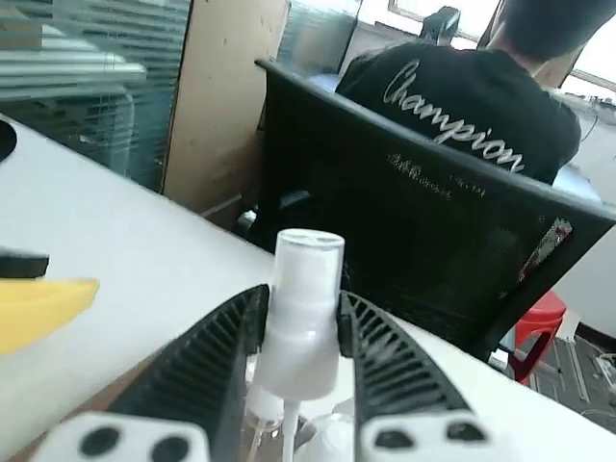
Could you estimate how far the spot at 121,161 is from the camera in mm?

981mm from the camera.

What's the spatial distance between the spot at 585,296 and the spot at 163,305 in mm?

They're about 2167mm apart.

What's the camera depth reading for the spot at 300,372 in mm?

128mm, roughly.

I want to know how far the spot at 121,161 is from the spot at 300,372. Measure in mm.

My estimate is 963mm.

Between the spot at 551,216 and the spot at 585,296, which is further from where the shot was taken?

The spot at 585,296 is the farther one.

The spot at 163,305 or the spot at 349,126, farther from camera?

The spot at 349,126 is the farther one.

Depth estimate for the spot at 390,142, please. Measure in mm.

533mm, roughly.

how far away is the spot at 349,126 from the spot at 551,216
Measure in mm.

It comes to 252mm.

